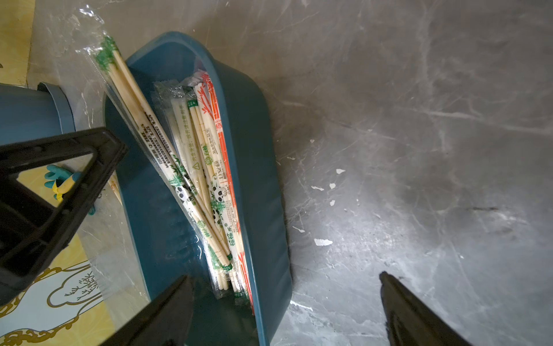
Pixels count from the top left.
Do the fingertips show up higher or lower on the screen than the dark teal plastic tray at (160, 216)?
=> Lower.
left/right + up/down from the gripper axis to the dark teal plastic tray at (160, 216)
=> 13.2 cm to the left, 4.7 cm down.
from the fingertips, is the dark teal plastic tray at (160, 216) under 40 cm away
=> Yep.
